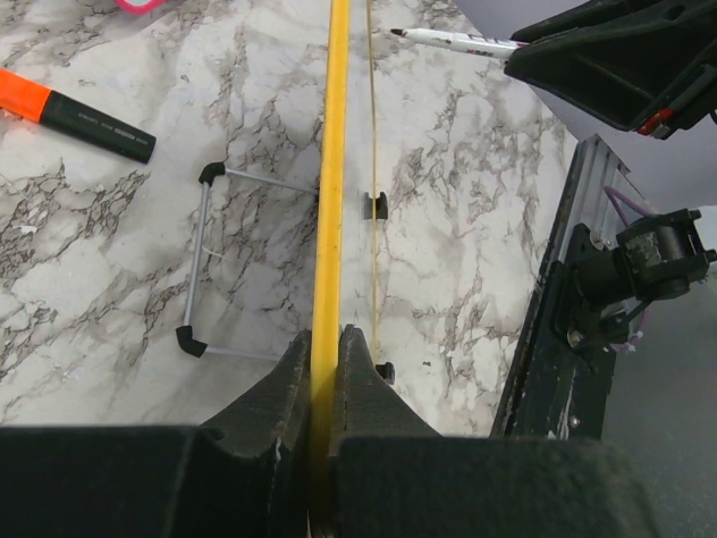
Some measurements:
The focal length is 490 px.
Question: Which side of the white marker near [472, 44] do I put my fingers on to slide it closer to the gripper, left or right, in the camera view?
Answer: right

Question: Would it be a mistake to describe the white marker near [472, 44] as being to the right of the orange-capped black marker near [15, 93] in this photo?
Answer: no

